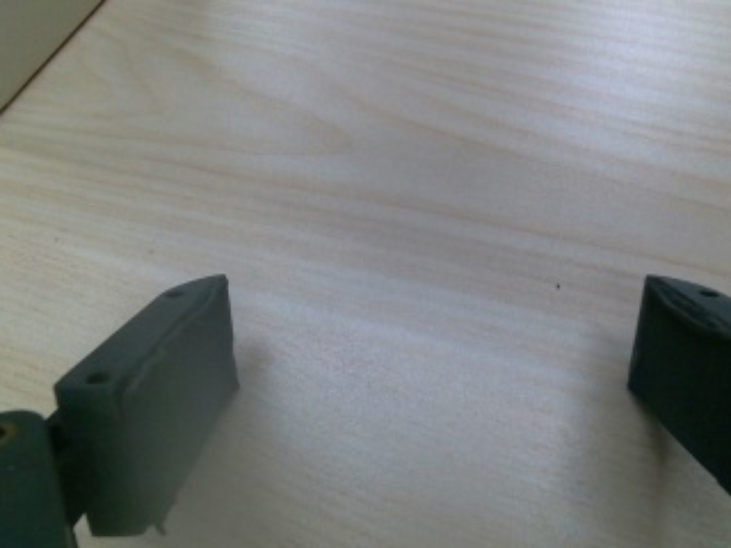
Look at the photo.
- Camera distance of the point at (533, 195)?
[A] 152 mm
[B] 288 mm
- [A] 152 mm
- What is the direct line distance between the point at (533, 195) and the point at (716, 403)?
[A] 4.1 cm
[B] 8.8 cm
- [B] 8.8 cm
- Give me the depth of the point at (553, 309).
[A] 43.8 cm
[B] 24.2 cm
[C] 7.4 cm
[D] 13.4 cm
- [D] 13.4 cm
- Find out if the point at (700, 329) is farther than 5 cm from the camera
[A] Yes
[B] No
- [A] Yes
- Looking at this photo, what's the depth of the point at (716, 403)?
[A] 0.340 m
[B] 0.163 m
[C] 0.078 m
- [C] 0.078 m
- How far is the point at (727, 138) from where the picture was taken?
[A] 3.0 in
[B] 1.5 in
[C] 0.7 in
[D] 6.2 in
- [D] 6.2 in
